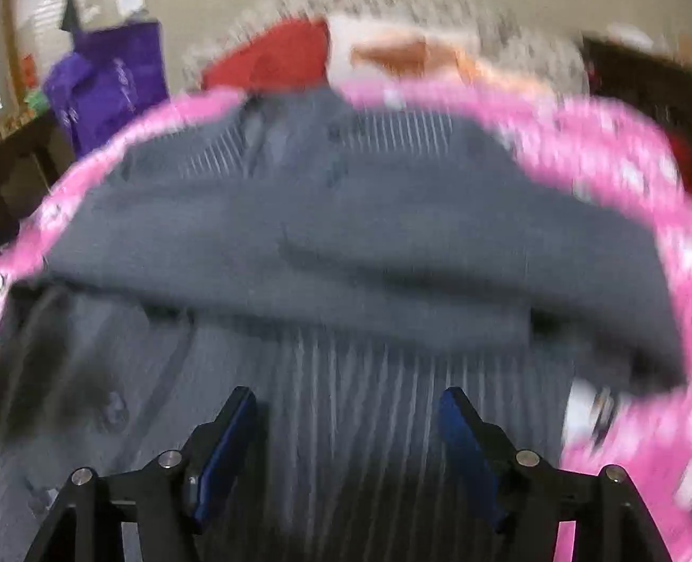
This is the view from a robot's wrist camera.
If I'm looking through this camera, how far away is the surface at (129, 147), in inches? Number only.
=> 11.7
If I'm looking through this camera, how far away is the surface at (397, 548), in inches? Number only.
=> 3.2
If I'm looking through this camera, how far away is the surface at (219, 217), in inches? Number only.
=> 8.3
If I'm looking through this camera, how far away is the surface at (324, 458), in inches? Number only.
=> 4.2
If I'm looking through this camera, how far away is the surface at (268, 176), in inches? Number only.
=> 10.1
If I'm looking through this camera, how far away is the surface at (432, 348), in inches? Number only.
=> 5.2
